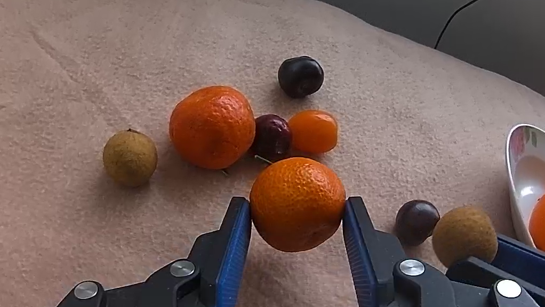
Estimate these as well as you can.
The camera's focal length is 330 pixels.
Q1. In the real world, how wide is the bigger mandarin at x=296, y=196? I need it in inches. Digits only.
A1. 1.4

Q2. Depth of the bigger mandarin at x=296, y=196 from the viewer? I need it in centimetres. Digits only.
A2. 11.2

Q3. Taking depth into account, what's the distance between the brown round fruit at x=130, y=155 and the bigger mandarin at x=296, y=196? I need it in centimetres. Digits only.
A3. 7.0

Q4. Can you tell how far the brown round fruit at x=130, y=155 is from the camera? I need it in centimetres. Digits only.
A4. 12.3

